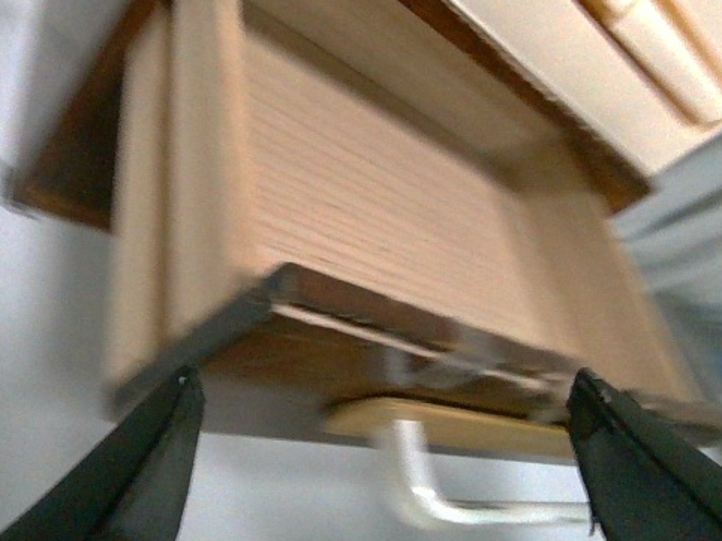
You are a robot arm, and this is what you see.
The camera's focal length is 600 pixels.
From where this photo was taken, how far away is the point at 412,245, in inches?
13.5
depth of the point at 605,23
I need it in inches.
12.1
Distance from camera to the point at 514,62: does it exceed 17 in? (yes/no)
No
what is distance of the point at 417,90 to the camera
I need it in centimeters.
37.4
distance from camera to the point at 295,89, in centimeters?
31.2
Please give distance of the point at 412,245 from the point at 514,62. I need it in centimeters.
11.4
